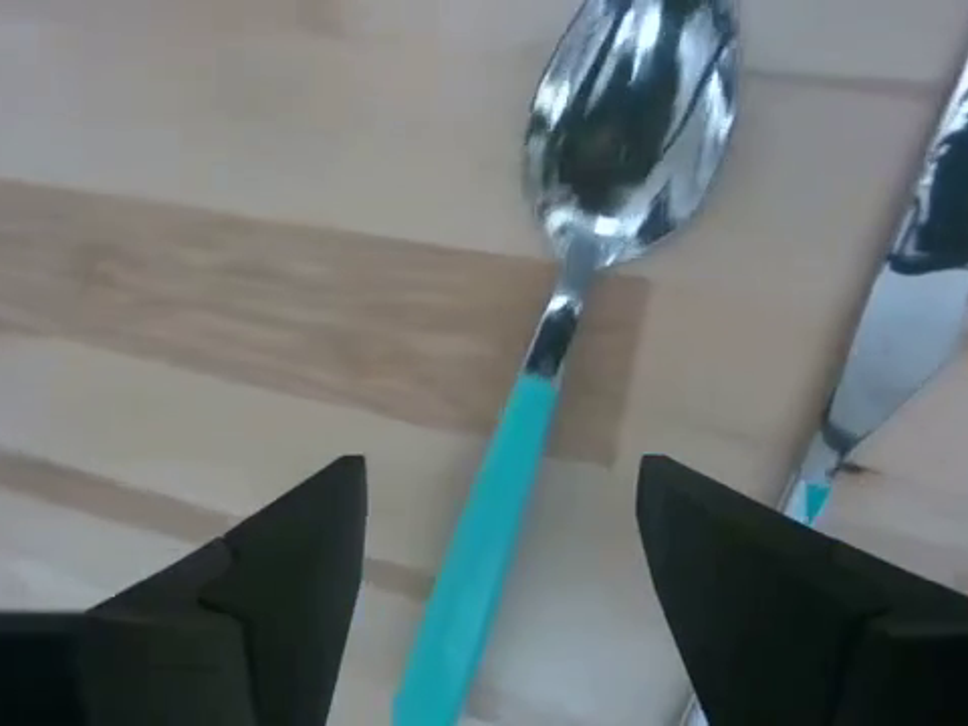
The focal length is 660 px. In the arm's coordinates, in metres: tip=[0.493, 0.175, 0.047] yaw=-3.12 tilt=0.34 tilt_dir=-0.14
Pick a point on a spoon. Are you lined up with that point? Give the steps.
Spoon: pixel (601, 222)
Where the gripper would land: (550, 394)
Offset right in the picture ≈ 0.008 m
Offset up in the picture ≈ 0.038 m
Picture right, in the arm's axes = (cos(yaw), sin(yaw)) = (cos(-3.12), sin(-3.12)) = (-1.000, -0.022)
Picture up, in the arm's axes = (-sin(yaw), cos(yaw)) = (0.022, -1.000)
Move = offset right × picture right + offset up × picture up = 0.008 × (-1.000, -0.022) + 0.038 × (0.022, -1.000) = (-0.007, -0.038) m
New position = tip + move = (0.493, 0.175) + (-0.007, -0.038) = (0.486, 0.137) m
Distance to move = √((-0.007)² + (-0.038)²) = 0.039 m
Lined up (within 0.02 m)? 0.039 ≥ 0.02, so no
